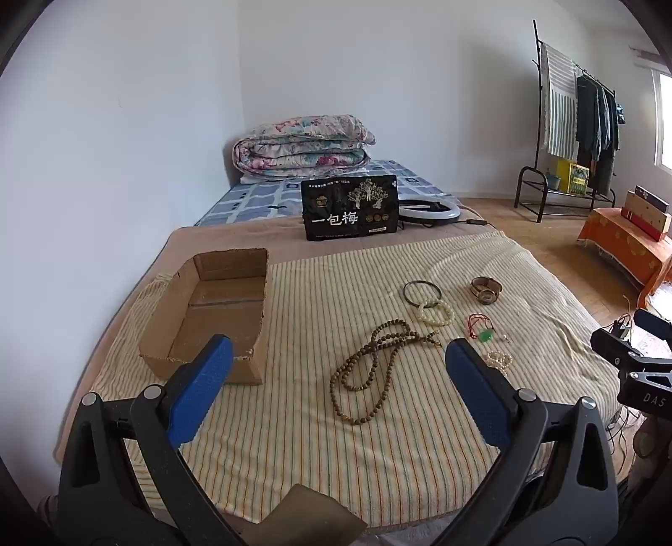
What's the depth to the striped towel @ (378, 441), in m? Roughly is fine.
0.23 metres
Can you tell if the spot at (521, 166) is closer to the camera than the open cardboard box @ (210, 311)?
no
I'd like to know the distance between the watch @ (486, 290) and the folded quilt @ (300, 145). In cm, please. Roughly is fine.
115 centimetres
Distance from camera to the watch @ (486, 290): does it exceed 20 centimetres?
yes
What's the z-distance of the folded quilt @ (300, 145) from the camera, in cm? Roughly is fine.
122 centimetres
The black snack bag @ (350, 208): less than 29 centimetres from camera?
no
